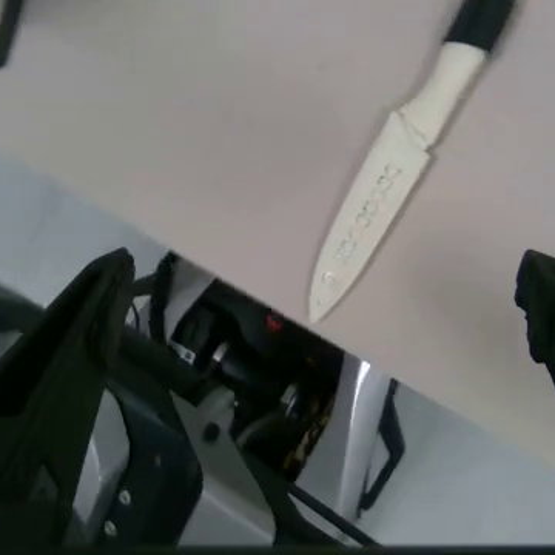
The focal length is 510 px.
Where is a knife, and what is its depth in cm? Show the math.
Location: (396, 161)
Edges: (376, 140), (425, 167)
Apparent span = sqrt((425 - 376)**2 + (167 - 140)**2) = 56 px
Actual span ~ 2.7 cm
Distance from the camera = focal length * actual span / apparent span = 510 * 2.7 / 56 = 24.6 cm
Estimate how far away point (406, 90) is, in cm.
25.0
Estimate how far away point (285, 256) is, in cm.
27.9
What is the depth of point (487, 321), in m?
0.252
